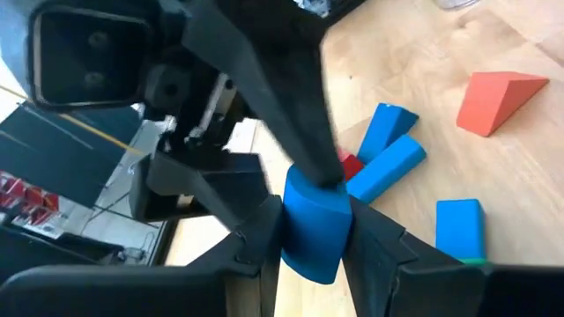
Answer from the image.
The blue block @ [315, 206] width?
Looks like 1.9 cm.
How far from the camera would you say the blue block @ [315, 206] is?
Maybe 8.5 cm.
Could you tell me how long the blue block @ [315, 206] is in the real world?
Looks like 3.0 cm.
